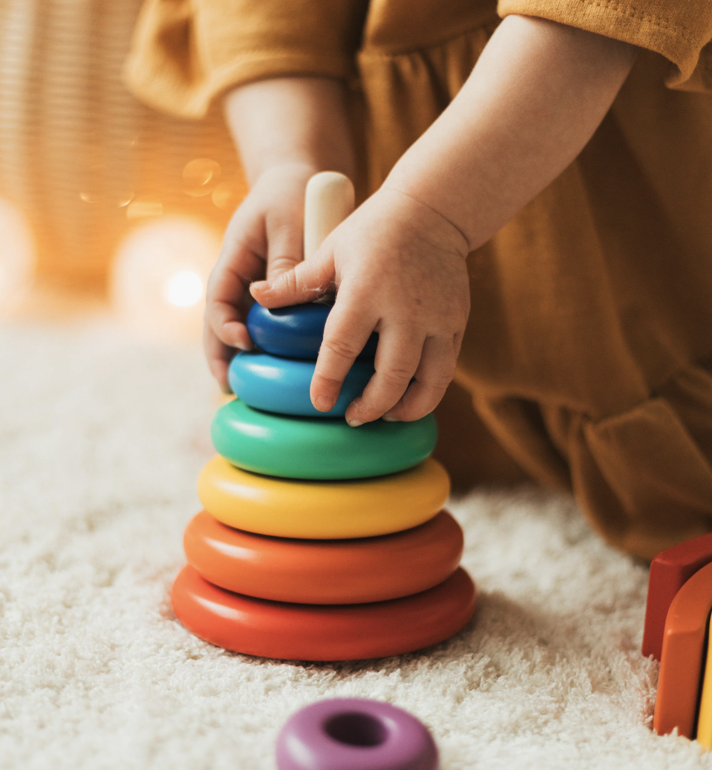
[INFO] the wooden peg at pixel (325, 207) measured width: 18 millimetres
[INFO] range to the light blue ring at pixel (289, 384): 456 millimetres
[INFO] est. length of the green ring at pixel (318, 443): 83 millimetres
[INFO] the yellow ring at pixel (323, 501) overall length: 91 millimetres
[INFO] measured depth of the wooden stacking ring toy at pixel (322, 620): 452 millimetres
